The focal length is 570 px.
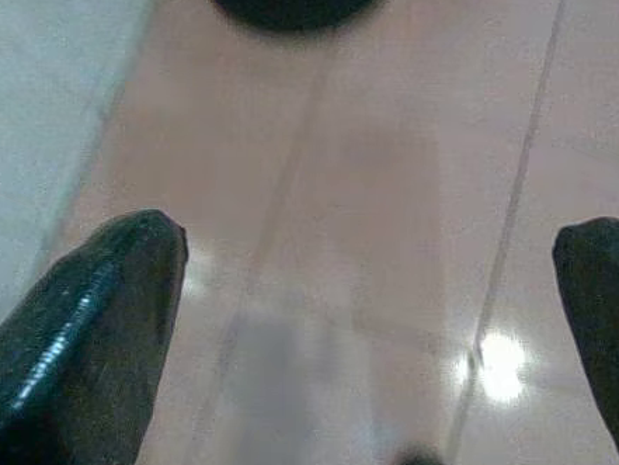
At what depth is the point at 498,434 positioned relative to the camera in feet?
2.020

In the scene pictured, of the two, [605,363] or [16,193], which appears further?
[16,193]

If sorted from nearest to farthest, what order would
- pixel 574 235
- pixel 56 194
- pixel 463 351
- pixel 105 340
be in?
1. pixel 105 340
2. pixel 574 235
3. pixel 463 351
4. pixel 56 194

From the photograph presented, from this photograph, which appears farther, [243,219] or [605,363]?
[243,219]

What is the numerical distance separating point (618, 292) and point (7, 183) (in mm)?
759

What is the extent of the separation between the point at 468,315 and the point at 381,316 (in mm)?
101

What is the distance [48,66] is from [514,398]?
687 millimetres

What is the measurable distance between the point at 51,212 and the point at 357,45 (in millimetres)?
470

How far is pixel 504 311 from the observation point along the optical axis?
645 mm

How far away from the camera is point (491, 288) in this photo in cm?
65.3

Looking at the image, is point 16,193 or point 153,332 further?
point 16,193

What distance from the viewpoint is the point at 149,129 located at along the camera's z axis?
78.8 centimetres

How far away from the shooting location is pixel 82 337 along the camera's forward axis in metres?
0.066

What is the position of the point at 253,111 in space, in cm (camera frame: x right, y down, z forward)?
(-7.5, -16.5, 77.3)

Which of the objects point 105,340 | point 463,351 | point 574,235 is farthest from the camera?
point 463,351

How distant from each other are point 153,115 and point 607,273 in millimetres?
774

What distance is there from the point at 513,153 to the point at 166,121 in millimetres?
463

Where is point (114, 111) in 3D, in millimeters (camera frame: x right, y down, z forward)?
(-269, -168, 800)

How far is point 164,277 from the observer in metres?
0.093

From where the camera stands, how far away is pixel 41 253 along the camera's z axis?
30.79 inches

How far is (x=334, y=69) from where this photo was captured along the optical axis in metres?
0.765

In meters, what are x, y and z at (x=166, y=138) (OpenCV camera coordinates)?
(-0.193, -0.128, 0.782)

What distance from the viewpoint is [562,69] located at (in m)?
0.701
